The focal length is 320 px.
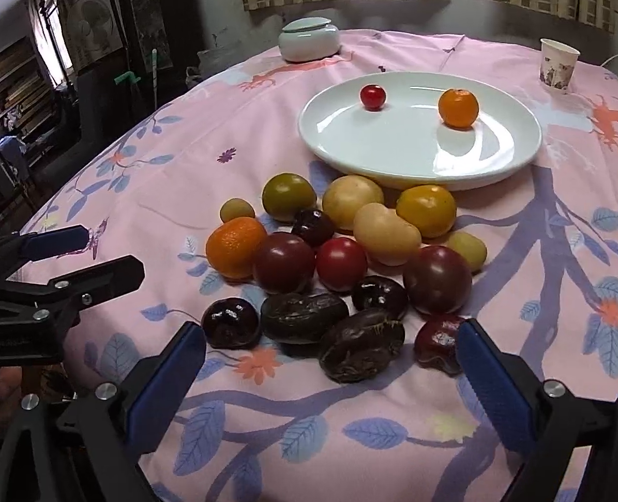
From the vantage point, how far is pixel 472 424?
123 millimetres

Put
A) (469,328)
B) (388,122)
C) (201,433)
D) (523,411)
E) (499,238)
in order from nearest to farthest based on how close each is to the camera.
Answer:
(523,411) < (469,328) < (201,433) < (499,238) < (388,122)

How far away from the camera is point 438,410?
0.447ft

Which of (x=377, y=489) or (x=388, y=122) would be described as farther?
(x=388, y=122)

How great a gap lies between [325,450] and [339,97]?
0.371m

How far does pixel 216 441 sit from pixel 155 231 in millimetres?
213

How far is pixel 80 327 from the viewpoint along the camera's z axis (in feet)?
0.657

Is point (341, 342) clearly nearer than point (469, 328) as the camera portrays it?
No

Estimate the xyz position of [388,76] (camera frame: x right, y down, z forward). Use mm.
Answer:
(103, -234, 372)

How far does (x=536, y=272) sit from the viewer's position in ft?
0.579

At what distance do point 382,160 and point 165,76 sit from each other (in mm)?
1740

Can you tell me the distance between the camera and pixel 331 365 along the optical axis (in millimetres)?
145

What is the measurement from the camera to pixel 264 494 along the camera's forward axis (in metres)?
0.109

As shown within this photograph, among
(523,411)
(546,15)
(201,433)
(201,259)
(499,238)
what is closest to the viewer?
(523,411)

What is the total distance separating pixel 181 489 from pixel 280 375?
0.086 m

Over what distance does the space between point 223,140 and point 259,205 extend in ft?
0.528

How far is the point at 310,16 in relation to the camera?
114.3cm

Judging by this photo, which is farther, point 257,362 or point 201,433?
point 257,362

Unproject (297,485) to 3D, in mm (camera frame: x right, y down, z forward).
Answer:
(-7, 101, 110)

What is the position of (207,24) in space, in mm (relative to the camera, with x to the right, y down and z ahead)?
(-607, -1265, 1403)

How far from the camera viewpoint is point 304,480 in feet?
0.363

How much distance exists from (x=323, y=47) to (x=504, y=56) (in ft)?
1.273

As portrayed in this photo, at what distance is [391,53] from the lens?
0.538m
